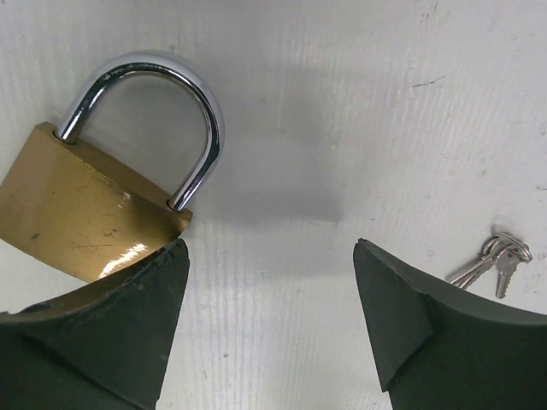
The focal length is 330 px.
If the key seen at x=508, y=260 tows the brass padlock behind it, which way is the pair heading in the image, left or right? Right.
Someone meant to say 'the left one' of the brass padlock and the key seen at x=508, y=260, as the camera sees them, but said 'the right one' by mistake. Which did they intend, the key seen at x=508, y=260 or the brass padlock? The brass padlock.
